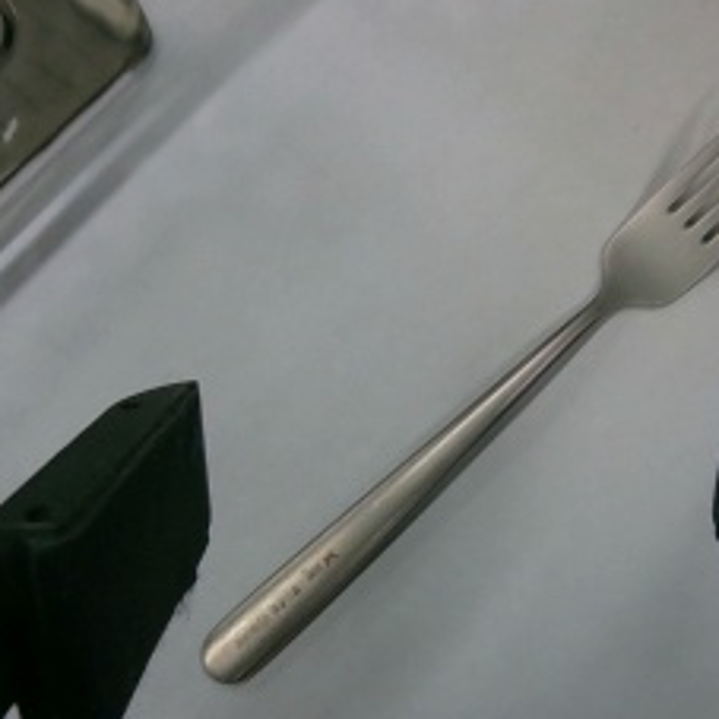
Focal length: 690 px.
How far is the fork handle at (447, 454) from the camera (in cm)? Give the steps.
True span ≈ 12.6 cm
Endpoints: (208, 674), (605, 310)
Span in the image = √((605 - 208)² + (674 - 310)²) = 539 px
Depth = focal length · true span / span in the image = 690 · 12.6 / 539 = 16.1 cm
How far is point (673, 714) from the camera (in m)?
0.148
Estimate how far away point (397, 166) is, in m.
0.184
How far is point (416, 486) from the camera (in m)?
0.160
